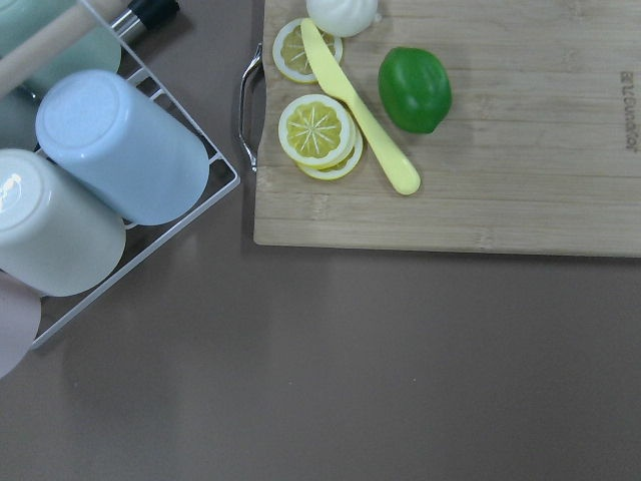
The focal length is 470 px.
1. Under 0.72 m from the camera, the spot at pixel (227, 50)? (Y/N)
Y.
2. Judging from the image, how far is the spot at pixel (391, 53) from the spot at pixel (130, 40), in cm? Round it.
About 23 cm, straight-line.
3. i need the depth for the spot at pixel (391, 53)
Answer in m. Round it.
About 0.36 m.
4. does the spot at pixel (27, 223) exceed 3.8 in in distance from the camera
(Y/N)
Y.
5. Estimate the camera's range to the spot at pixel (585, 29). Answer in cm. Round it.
Maybe 39 cm.
